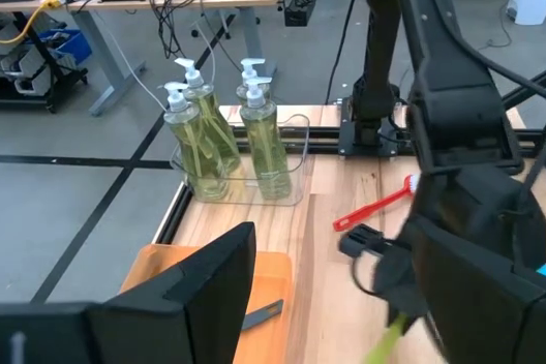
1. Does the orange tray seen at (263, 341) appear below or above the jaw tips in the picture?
below
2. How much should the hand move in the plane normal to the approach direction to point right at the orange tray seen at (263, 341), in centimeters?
left: 7.4, down: 33.7
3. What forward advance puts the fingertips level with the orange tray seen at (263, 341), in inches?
11.3
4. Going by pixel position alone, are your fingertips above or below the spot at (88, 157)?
below
